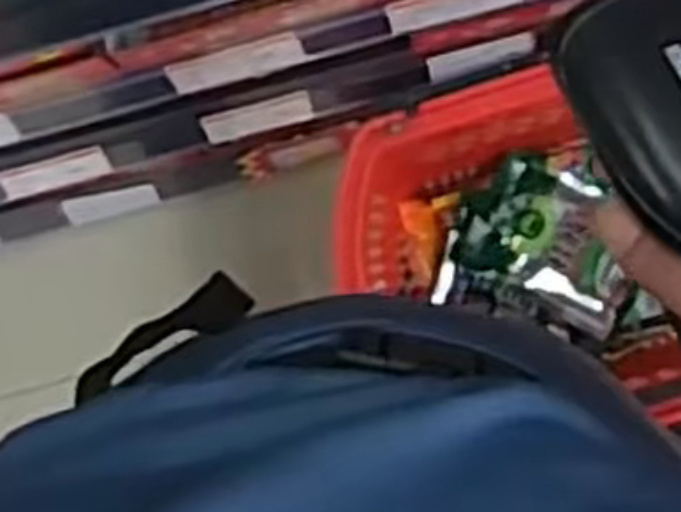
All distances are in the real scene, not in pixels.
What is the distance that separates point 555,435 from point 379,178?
746mm

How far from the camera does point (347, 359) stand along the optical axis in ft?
1.544

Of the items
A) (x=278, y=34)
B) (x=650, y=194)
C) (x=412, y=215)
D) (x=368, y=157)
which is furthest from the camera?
(x=412, y=215)

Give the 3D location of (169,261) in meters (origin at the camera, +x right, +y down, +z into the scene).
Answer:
(-0.184, 0.006, 1.421)

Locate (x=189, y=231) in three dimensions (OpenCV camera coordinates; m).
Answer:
(-0.161, -0.026, 1.395)

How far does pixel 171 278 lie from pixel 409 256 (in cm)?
30.5

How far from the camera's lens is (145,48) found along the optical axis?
2.899ft

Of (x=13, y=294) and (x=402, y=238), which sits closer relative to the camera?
(x=402, y=238)

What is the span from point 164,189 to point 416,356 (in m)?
0.906

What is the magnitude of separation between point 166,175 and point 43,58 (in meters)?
0.466

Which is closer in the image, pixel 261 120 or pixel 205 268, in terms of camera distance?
pixel 261 120

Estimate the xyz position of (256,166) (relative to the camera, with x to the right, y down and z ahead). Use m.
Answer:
(-0.087, -0.092, 1.345)

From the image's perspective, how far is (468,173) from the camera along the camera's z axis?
120.0 centimetres

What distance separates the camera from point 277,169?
134.0 centimetres

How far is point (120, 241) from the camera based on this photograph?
1.432 meters

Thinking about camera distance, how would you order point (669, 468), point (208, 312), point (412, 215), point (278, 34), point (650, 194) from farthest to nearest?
point (412, 215) > point (278, 34) > point (208, 312) > point (669, 468) > point (650, 194)

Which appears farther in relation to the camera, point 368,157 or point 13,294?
point 13,294

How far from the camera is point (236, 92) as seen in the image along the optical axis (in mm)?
1093

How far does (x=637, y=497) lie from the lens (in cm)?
44.8

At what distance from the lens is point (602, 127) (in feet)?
1.377

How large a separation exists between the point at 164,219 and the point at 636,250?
1.015m

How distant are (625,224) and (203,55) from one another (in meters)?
0.514

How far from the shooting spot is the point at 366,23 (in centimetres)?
90.3
